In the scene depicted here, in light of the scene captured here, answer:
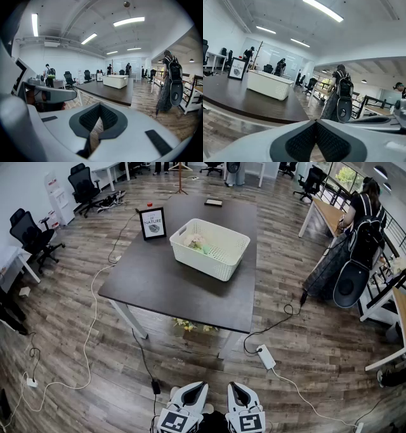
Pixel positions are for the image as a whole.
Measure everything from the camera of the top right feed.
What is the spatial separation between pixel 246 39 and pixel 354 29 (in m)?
6.31

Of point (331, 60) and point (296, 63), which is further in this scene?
point (296, 63)

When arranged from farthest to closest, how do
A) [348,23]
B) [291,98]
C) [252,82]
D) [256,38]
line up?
[256,38] > [348,23] > [291,98] > [252,82]

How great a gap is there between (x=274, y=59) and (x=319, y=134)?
5.65 metres

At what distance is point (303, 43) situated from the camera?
4.62 m

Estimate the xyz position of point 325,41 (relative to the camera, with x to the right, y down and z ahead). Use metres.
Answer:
(1.262, -2.534, 4.606)

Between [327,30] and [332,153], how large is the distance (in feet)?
15.09

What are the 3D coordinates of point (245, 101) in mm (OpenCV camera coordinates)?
(-330, 111, 398)

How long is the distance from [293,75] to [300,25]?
3.16 meters

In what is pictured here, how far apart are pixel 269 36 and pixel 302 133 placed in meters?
6.22

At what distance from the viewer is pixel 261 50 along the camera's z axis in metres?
4.90

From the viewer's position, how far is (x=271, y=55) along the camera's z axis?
508.6 cm

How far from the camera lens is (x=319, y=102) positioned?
3776 mm

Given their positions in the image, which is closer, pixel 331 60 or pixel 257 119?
pixel 257 119

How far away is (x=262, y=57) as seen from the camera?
194.02 inches

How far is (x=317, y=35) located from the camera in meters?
4.35

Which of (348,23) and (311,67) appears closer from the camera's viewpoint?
(348,23)

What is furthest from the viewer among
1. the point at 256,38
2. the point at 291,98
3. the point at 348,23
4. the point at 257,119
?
the point at 256,38

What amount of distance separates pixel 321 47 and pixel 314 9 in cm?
298.5

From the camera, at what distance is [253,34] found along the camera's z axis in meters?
4.64

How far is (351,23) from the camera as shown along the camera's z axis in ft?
8.32

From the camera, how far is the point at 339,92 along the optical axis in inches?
54.87

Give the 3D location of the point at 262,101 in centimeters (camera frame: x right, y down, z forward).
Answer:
(-26.2, 12.8, 47.1)
